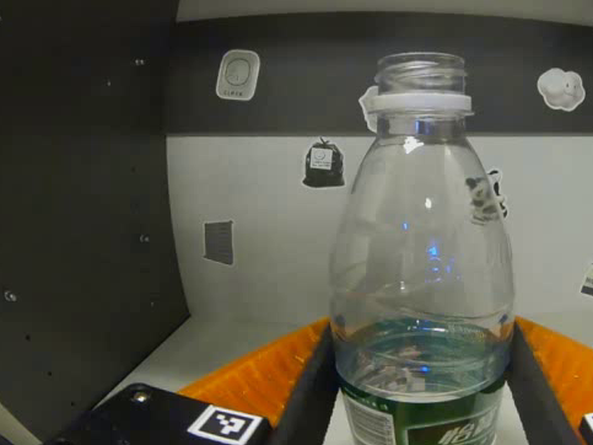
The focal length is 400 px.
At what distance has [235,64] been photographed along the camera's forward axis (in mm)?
317

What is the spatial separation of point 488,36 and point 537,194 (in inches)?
6.65

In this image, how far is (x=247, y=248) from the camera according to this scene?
362 mm

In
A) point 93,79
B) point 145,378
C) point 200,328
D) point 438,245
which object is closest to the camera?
point 438,245

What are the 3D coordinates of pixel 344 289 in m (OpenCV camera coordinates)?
(0.014, 0.024, 0.123)

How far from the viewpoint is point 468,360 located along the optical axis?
0.352ft

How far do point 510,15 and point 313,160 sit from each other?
230mm

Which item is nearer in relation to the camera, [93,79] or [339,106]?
[93,79]

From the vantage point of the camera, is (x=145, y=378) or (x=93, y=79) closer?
(x=93, y=79)

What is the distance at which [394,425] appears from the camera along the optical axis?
11.7 cm

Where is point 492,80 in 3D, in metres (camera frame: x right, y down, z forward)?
(0.162, -0.134, 0.278)

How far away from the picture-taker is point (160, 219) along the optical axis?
1.152ft

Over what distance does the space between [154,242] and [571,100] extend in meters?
0.402

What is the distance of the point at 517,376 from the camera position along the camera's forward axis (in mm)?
112

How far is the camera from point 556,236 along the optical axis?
306mm

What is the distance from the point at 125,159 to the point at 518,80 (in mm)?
337

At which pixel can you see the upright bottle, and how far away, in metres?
(422, 293), 0.107 metres

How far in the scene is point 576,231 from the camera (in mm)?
301
